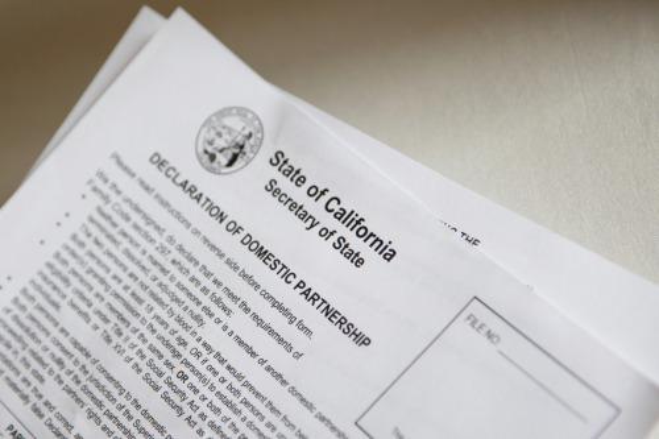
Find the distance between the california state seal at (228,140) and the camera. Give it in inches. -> 9.5 inches
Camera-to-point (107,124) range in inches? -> 9.7 inches
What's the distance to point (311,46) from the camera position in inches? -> 9.8 inches
